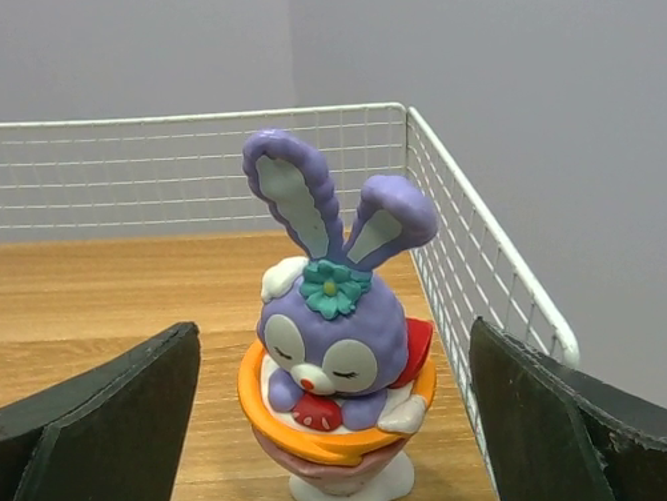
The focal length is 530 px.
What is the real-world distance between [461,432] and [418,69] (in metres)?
0.395

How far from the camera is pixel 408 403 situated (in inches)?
4.88

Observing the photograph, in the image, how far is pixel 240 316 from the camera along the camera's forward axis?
0.235 metres

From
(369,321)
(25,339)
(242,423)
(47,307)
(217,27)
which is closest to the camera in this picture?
(369,321)

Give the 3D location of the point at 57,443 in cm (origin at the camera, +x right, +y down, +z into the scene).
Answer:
(-3.9, 2.8, 7.3)

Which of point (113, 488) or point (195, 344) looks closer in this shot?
point (113, 488)

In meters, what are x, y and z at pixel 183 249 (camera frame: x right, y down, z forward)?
(-0.084, 0.000, 0.292)

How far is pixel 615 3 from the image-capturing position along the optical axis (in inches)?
13.84

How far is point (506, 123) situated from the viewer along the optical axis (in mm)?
443

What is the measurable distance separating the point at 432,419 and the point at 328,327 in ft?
0.278

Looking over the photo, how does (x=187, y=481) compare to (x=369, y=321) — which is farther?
(x=187, y=481)

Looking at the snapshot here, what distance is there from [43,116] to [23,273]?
0.408 metres

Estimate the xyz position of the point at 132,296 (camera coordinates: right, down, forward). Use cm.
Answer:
(-9.7, 2.2, 25.2)

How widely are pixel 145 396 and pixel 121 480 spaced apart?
0.017m

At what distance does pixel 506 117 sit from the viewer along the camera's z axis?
1.447 feet

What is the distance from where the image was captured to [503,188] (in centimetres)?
46.6

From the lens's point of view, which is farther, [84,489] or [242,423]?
[242,423]

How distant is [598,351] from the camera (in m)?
0.451

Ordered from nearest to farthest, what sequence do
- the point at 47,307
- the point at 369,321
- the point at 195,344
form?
the point at 369,321
the point at 195,344
the point at 47,307

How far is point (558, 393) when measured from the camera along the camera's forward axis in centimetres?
9.1

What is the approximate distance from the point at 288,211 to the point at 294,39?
54.8 centimetres

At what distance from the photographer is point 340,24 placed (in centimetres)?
54.7

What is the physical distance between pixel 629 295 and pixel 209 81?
1.556 feet
